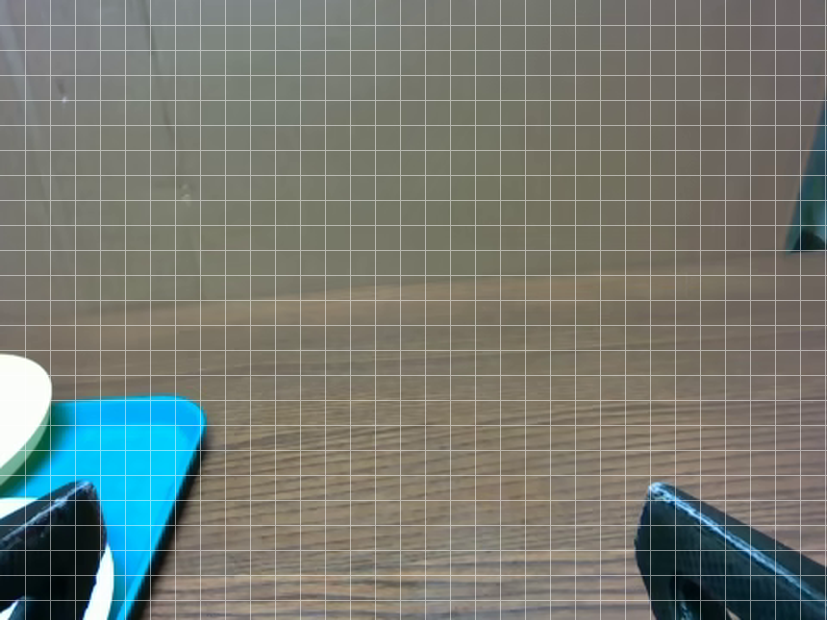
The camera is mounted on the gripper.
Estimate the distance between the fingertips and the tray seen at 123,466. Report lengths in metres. roughly 0.343 m
